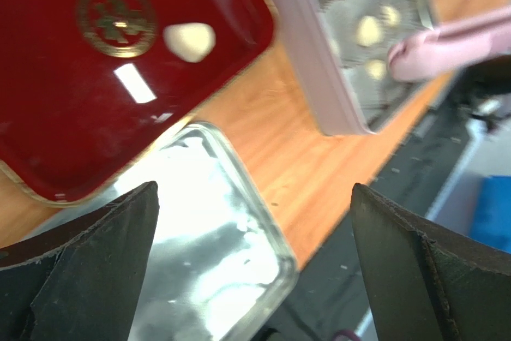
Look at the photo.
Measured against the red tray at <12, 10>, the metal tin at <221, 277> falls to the right in the image.
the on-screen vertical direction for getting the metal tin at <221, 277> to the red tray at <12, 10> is up
